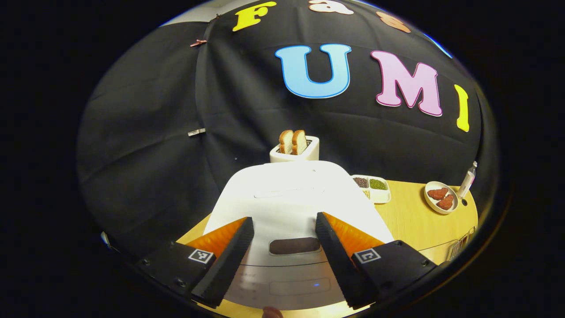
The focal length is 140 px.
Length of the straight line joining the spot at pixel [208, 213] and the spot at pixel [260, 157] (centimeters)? Straight line: 57.7 cm.
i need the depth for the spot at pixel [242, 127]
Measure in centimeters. Roughly 68.5 cm.
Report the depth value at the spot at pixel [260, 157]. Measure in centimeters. It's about 75.1 cm away.
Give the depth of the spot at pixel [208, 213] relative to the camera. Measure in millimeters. Its depth is about 810 mm.
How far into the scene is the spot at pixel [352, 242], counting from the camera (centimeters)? Depth: 8.4 cm.
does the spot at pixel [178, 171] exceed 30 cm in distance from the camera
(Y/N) Y.
